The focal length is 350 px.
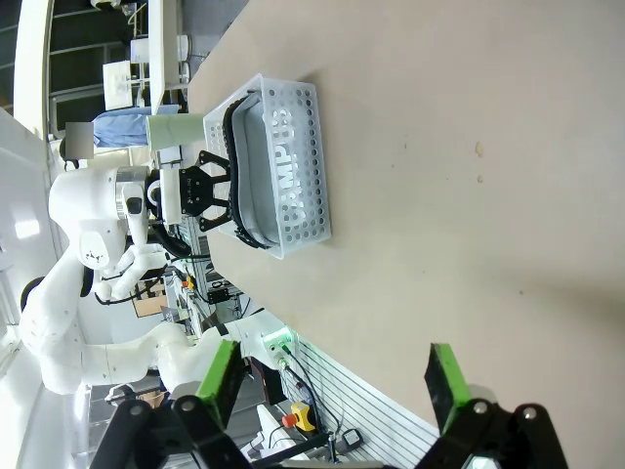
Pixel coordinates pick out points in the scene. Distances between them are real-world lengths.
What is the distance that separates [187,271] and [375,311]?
215.8 cm

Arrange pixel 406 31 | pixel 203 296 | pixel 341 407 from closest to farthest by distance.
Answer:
pixel 406 31 < pixel 341 407 < pixel 203 296

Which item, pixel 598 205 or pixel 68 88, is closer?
pixel 598 205

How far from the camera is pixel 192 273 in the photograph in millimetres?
2303

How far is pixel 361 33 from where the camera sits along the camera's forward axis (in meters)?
0.310

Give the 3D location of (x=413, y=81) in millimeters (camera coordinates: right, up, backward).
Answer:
(85, 136, -273)

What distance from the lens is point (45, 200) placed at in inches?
161.45

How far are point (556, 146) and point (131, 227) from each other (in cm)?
51.1

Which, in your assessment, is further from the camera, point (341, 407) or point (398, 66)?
point (341, 407)

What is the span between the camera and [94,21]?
423.5cm

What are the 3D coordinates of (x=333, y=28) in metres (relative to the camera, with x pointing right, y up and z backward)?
(0.023, 0.236, -0.345)

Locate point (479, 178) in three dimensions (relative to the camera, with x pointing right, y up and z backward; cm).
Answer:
(12.4, 4.7, -24.1)

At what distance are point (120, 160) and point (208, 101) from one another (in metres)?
4.354

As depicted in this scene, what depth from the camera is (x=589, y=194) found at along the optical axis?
16.8 centimetres

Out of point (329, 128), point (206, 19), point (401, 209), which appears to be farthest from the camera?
point (206, 19)

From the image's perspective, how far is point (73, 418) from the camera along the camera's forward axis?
2790 millimetres

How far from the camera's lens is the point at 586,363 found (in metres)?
0.181

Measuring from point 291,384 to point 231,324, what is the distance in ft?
0.977

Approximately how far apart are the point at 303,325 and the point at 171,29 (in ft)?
5.362

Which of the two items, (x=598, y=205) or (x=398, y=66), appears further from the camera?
(x=398, y=66)

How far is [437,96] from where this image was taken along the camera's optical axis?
0.256m

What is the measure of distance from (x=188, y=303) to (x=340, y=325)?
223.5 centimetres

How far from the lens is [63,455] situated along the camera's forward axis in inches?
85.92
